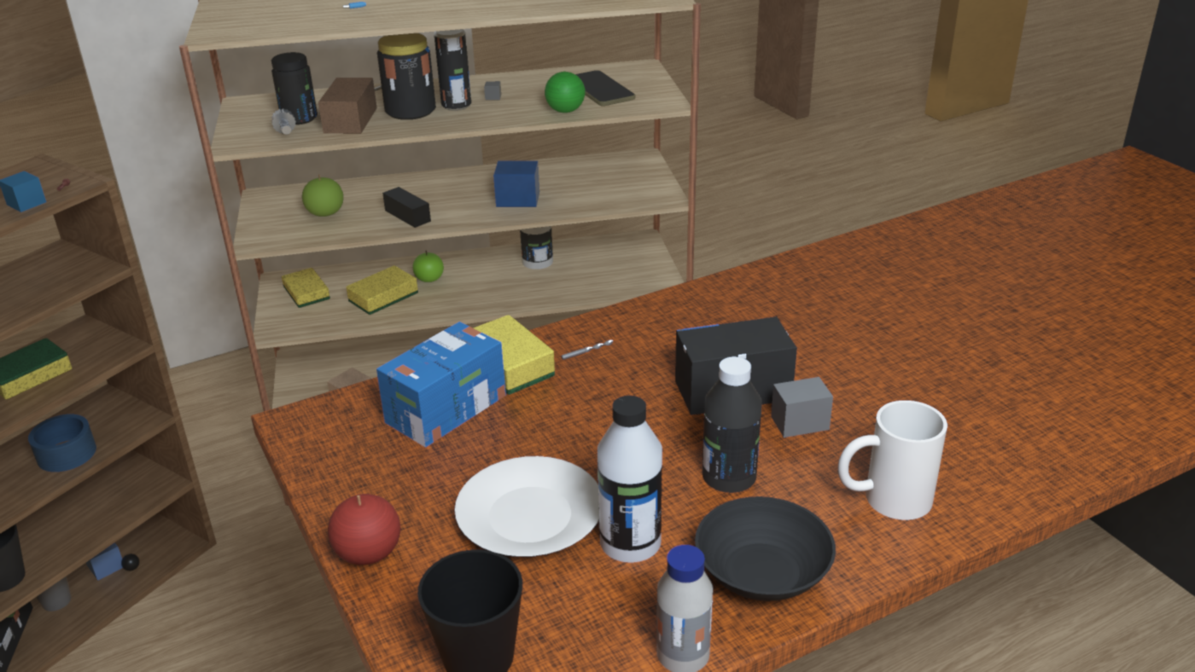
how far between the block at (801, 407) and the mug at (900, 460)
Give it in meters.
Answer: 0.15 meters.
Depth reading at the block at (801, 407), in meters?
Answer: 1.19 meters.
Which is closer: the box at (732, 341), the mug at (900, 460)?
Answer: The mug.
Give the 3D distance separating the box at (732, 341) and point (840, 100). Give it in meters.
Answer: 2.88 meters.
